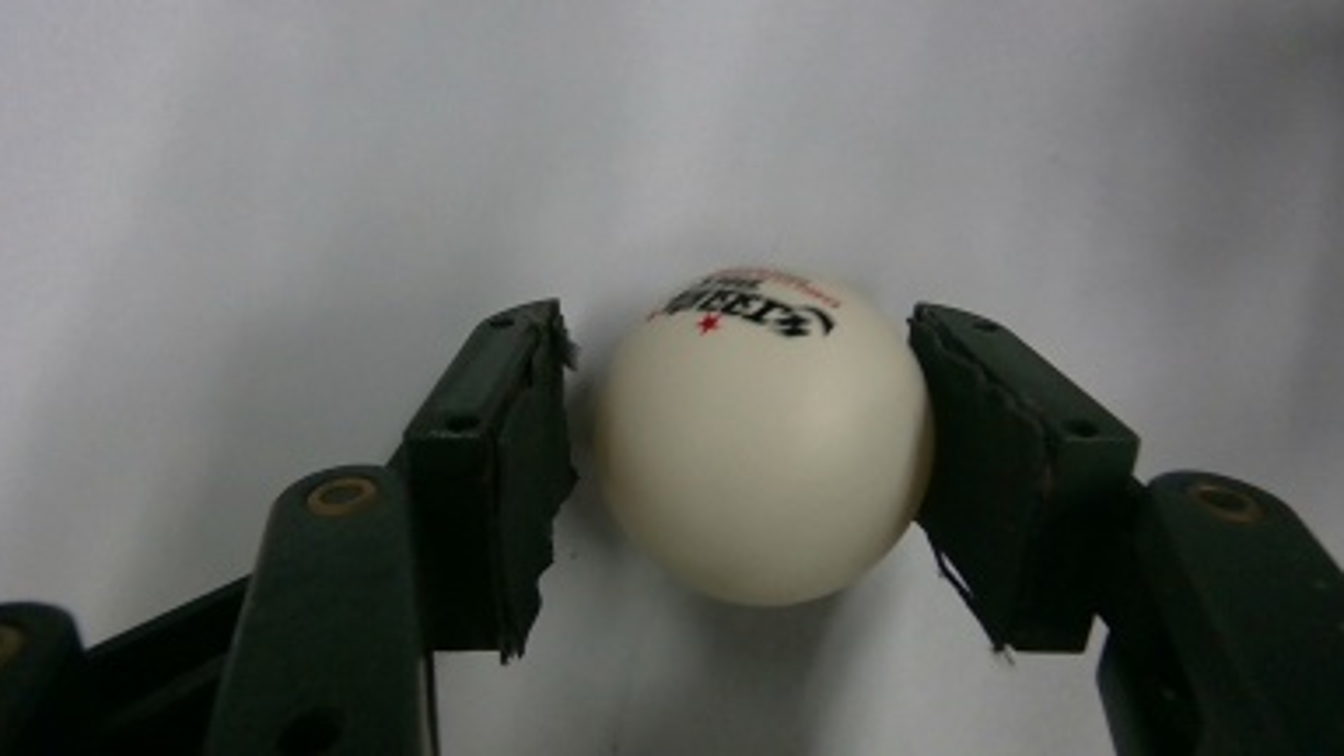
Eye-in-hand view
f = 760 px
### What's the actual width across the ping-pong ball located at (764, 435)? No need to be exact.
3 centimetres wide.

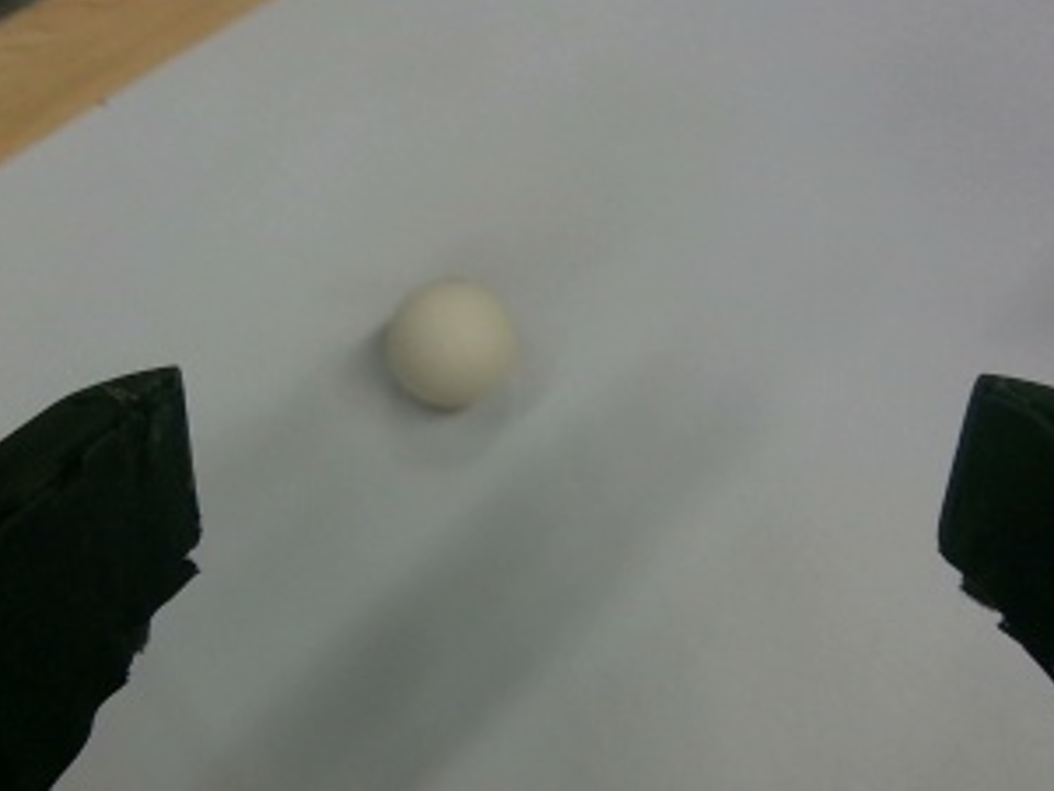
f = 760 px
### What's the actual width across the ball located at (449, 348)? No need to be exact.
4 centimetres wide.

